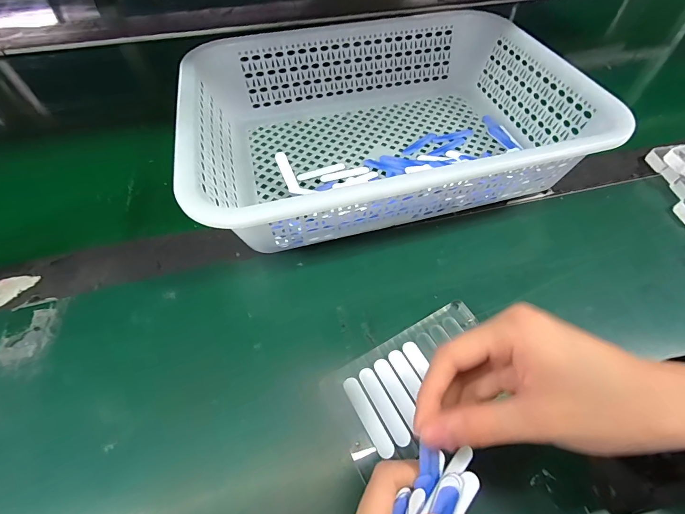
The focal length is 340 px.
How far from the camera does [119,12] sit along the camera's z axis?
0.88 metres

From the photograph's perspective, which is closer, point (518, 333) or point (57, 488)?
point (518, 333)

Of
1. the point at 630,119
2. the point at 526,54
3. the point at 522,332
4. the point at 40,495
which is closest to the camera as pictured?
the point at 522,332

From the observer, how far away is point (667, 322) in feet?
0.83

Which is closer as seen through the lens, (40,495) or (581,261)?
(40,495)

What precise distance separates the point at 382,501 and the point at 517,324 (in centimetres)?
10.0

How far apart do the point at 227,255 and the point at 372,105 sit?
0.26 metres

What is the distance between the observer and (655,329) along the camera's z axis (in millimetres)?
252

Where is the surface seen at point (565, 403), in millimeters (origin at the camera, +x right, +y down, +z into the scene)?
(91, 59, 136)

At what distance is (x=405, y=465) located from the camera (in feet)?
0.56

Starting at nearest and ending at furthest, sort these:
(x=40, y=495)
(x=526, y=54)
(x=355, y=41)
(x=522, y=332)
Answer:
(x=522, y=332), (x=40, y=495), (x=526, y=54), (x=355, y=41)

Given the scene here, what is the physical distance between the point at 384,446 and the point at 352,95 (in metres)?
0.38

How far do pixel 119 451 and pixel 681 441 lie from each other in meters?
0.29

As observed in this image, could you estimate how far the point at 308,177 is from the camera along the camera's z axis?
349 mm

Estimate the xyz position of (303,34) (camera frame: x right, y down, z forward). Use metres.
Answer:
(-0.042, -0.244, 0.368)

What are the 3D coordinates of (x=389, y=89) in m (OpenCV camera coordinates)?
(0.060, -0.213, 0.425)

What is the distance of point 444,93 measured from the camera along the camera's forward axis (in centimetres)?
42.9

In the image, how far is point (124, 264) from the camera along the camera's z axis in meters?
0.30

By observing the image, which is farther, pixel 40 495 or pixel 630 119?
pixel 630 119

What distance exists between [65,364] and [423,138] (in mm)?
377

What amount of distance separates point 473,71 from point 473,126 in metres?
0.08

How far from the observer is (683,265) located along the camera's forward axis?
0.28 meters

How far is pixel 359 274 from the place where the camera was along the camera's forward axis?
287 millimetres
